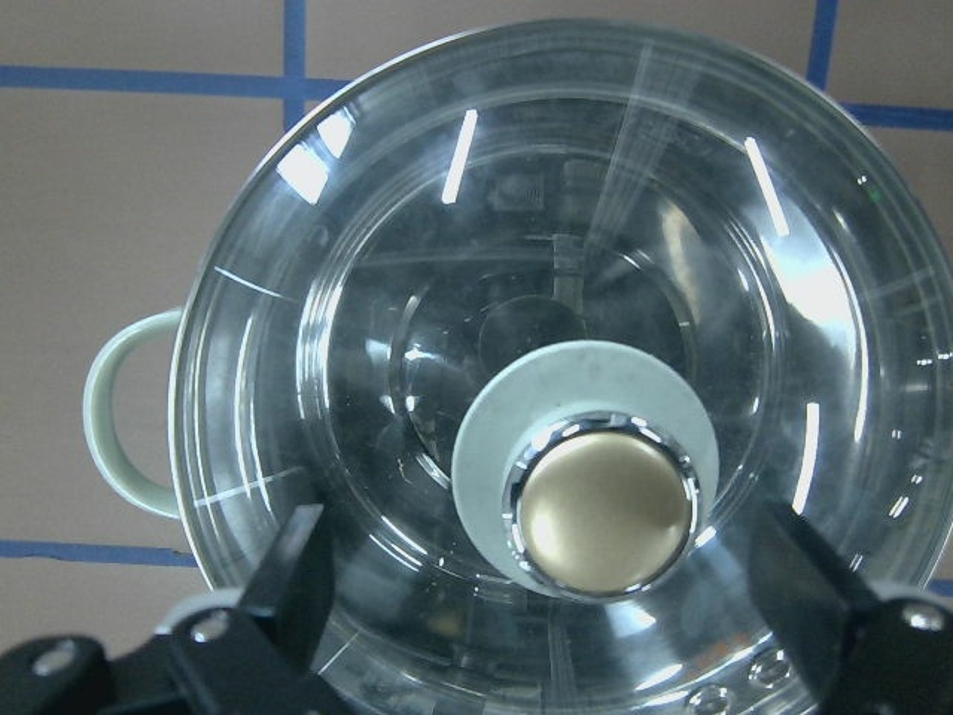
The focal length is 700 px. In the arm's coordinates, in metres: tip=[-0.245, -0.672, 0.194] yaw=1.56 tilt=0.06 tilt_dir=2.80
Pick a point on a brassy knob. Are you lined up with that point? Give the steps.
Brassy knob: pixel (603, 514)
Where the gripper would land: (538, 524)
Error right in the image ~ 0.013 m
Error up in the image ~ 0.004 m
Image right, in the arm's axes = (cos(yaw), sin(yaw)) = (cos(1.56), sin(1.56)) = (0.011, 1.000)
Image up, in the arm's axes = (-sin(yaw), cos(yaw)) = (-1.000, 0.011)
Move = error right * image right + error up * image up = 0.013 * (0.011, 1.000) + 0.004 * (-1.000, 0.011) = (-0.004, 0.013) m
Target = tip + move = (-0.245, -0.672) + (-0.004, 0.013) = (-0.249, -0.659) m
Length of the move = sqrt((-0.004)**2 + 0.013**2) = 0.014 m
Lined up (within 0.02 m)? 0.014 < 0.02, so yes
